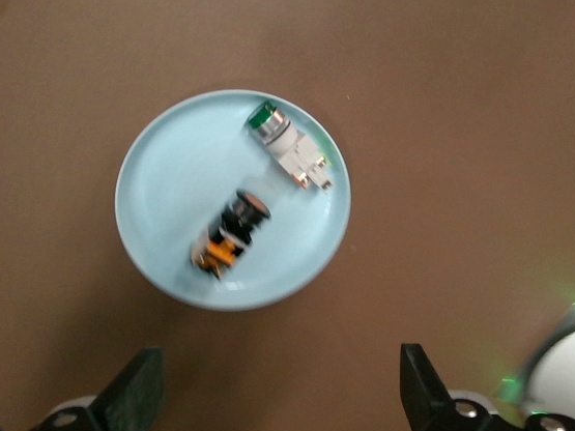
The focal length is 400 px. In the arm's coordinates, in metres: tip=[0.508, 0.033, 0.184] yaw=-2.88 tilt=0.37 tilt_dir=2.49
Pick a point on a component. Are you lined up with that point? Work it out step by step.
Component: at (296, 151)
Where the gripper would land: (247, 208)
Error right in the image: about 0.039 m
Error up in the image: about 0.042 m
Image right, in the arm's axes = (cos(yaw), sin(yaw)) = (cos(-2.88), sin(-2.88)) = (-0.966, -0.259)
Image up, in the arm's axes = (-sin(yaw), cos(yaw)) = (0.259, -0.966)
Move = error right * image right + error up * image up = 0.039 * (-0.966, -0.259) + 0.042 * (0.259, -0.966) = (-0.027, -0.051) m
Target = tip + move = (0.508, 0.033) + (-0.027, -0.051) = (0.481, -0.018) m
Distance to move = sqrt((-0.027)^2 + (-0.051)^2) = 0.058 m
Lined up (within 0.02 m)? 0.058 >= 0.02, so no
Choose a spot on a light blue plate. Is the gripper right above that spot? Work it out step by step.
Light blue plate: at (185, 166)
Where the gripper would land: (247, 208)
Error right in the image: about -0.044 m
Error up in the image: about 0.029 m
Image right, in the arm's axes = (cos(yaw), sin(yaw)) = (cos(-2.88), sin(-2.88)) = (-0.966, -0.259)
Image up, in the arm's axes = (-sin(yaw), cos(yaw)) = (0.259, -0.966)
Move = error right * image right + error up * image up = -0.044 * (-0.966, -0.259) + 0.029 * (0.259, -0.966) = (0.050, -0.017) m
Target = tip + move = (0.508, 0.033) + (0.050, -0.017) = (0.558, 0.016) m
Distance to move = sqrt(0.050^2 + (-0.017)^2) = 0.053 m
Lined up (within 0.02 m)? 0.053 >= 0.02, so no
